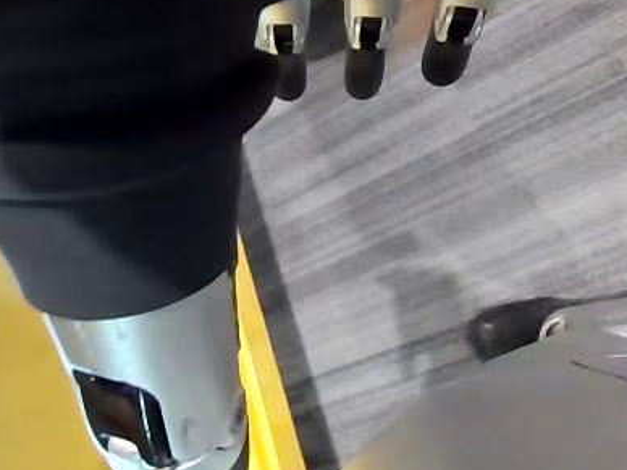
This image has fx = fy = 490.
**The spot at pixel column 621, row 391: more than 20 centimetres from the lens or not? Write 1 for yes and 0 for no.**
0

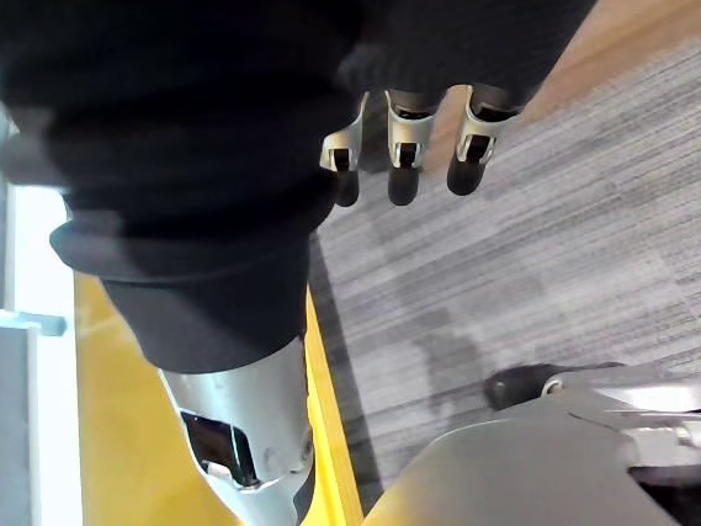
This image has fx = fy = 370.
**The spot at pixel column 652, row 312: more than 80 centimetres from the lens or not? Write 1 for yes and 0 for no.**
0

